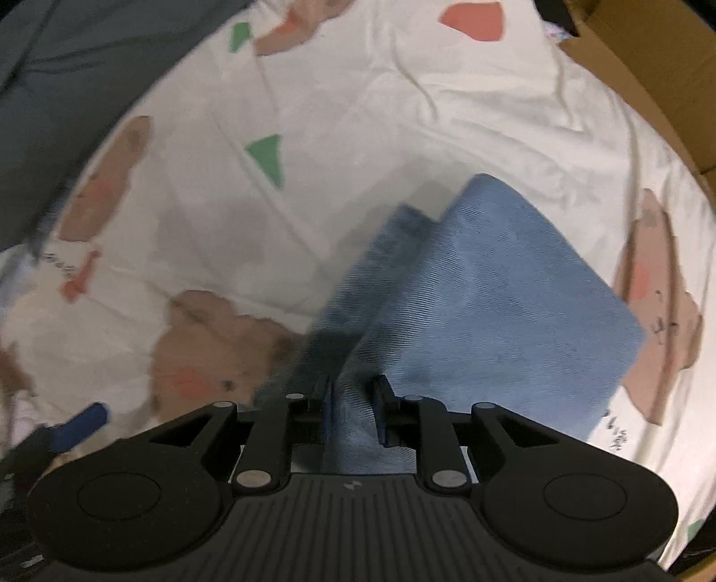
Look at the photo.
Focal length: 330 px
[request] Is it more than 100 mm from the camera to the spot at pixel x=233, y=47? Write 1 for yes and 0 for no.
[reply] 1
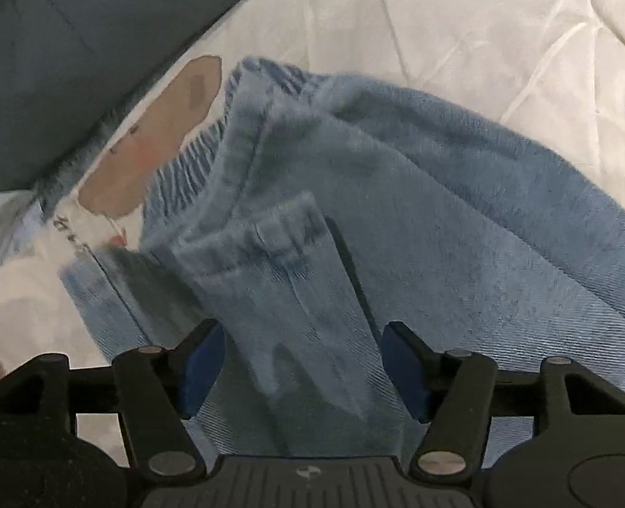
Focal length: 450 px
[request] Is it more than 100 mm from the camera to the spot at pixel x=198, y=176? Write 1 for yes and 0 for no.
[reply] 1
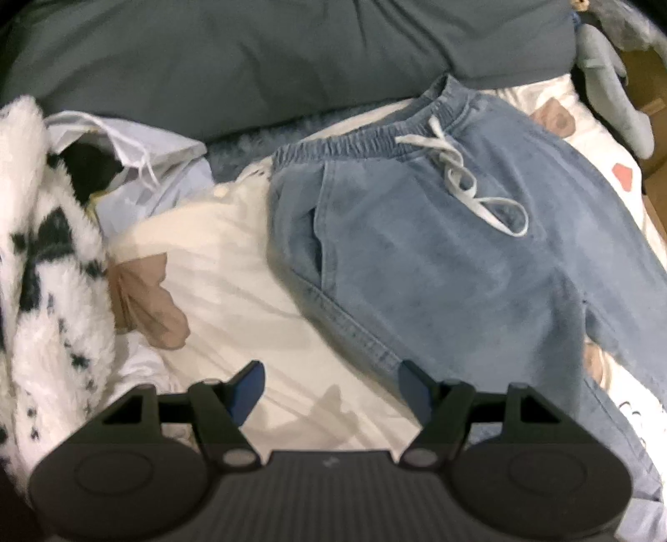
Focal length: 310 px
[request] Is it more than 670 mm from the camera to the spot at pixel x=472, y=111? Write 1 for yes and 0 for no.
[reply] 0
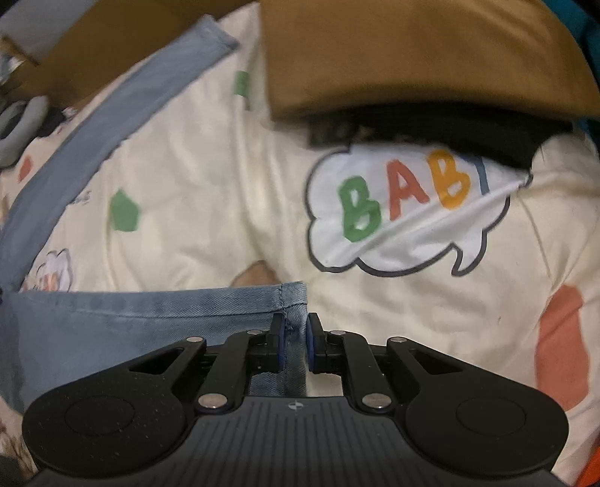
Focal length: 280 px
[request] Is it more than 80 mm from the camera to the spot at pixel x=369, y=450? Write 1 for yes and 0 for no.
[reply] 0
